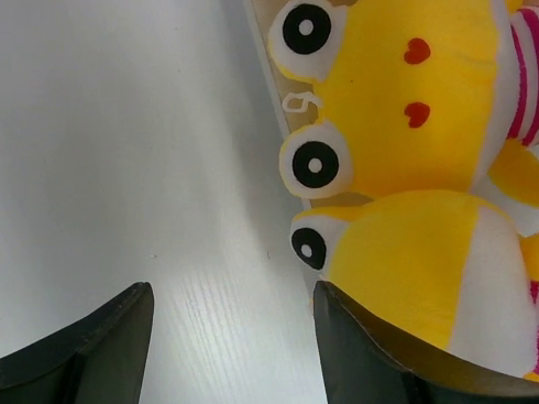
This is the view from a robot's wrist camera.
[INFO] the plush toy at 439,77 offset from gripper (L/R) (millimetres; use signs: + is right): 91
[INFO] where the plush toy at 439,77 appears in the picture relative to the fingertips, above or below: above
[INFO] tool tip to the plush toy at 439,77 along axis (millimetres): 96
